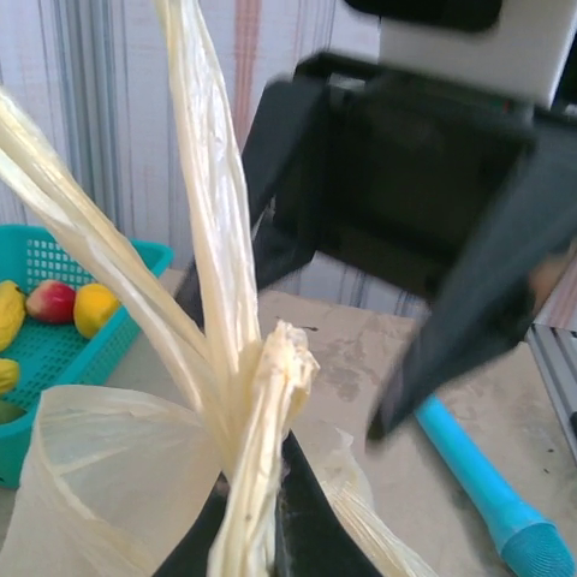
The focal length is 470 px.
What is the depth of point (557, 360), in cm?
63.9
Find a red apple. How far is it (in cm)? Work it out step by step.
Position in the image: (52, 299)
Endpoints: (48, 322), (53, 280)
Size in pixels = √((53 − 48)² + (322 − 280)²) = 42 px
Real size ≈ 5.5 cm
Distance from the camera = focal length × real size ÷ size in pixels = 470 × 5.5 ÷ 42 = 61.5 cm
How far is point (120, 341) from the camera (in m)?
0.530
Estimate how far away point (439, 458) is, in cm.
47.0
